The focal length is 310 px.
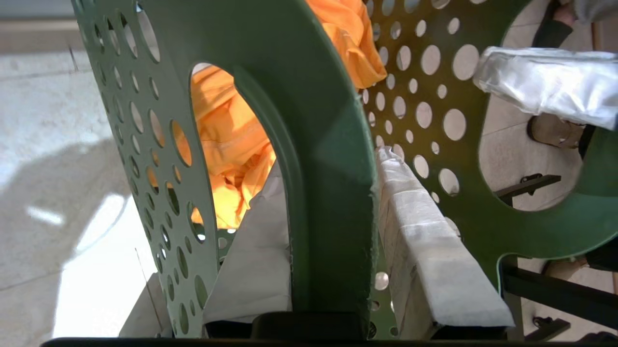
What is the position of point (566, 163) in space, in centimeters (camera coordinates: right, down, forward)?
(88.2, -3.3, 106.1)

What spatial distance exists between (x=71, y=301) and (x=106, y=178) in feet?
0.758

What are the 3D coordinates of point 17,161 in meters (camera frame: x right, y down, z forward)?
(-0.499, -0.020, 0.536)

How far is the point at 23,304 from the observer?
53.3cm

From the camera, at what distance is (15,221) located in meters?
0.533

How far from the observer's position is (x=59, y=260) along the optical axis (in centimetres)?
55.7

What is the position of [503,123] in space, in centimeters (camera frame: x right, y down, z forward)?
(59.7, -15.2, 95.4)

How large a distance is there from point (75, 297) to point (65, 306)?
19 millimetres

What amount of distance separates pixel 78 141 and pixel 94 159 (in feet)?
0.134

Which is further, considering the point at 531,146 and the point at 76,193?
the point at 531,146

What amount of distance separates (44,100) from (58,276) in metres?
0.315

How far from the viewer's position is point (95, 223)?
583 mm

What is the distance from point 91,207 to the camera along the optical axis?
0.582 m

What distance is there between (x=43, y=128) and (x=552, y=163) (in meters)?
1.365

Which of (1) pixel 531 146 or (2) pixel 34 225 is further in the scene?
(1) pixel 531 146

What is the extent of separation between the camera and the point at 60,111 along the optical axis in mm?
563

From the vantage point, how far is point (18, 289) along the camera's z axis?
0.531m

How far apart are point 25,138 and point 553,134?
1.318 m

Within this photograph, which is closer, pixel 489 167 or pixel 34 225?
pixel 34 225

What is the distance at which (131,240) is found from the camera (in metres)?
0.610

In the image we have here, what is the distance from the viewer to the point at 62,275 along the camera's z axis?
0.558 meters
